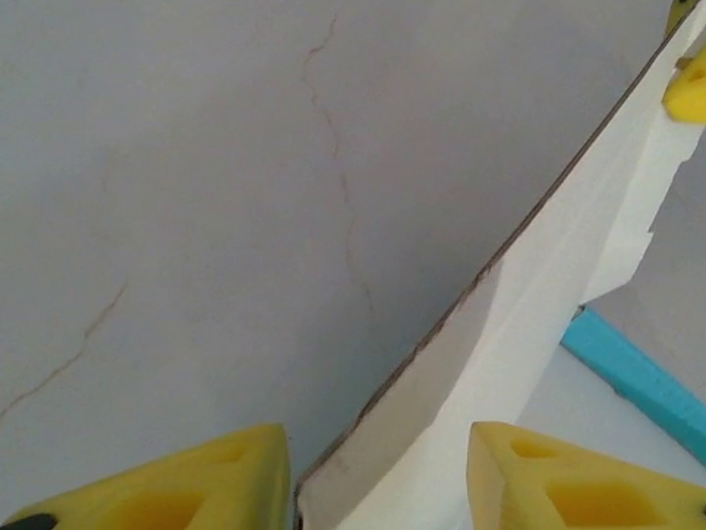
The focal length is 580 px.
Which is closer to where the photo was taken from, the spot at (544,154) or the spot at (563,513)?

spot at (563,513)

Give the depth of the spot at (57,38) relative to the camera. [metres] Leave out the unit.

0.285

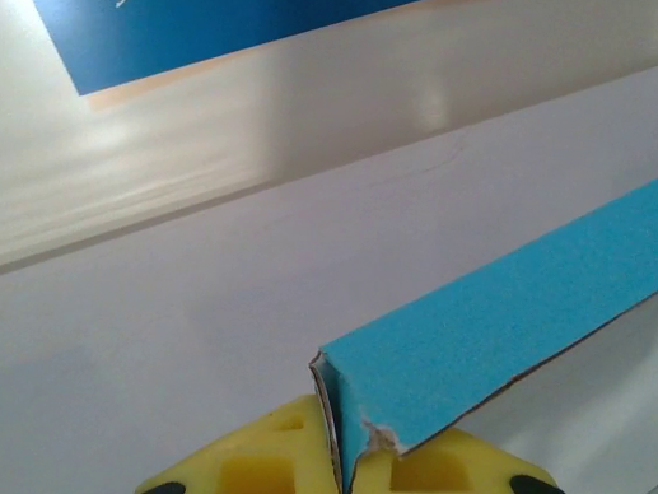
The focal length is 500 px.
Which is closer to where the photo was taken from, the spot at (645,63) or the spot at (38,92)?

spot at (38,92)

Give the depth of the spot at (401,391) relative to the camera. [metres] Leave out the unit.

0.073

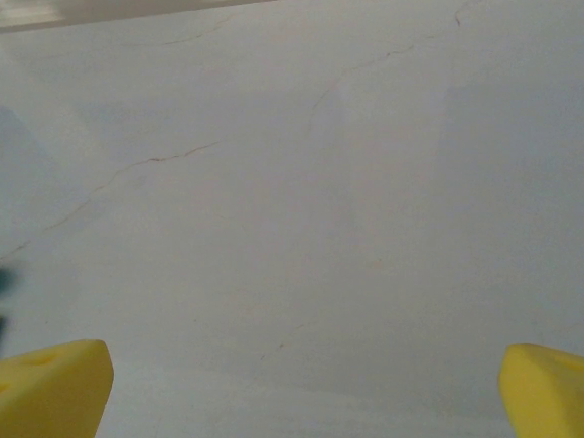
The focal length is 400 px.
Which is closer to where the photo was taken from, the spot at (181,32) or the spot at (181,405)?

spot at (181,405)

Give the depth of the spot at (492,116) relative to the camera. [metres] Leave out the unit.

0.233

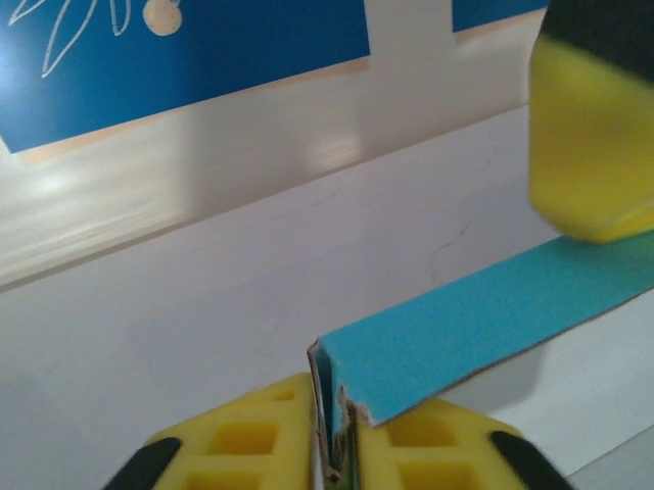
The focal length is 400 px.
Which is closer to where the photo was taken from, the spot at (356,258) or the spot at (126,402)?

spot at (126,402)

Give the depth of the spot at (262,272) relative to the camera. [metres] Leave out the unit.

0.364

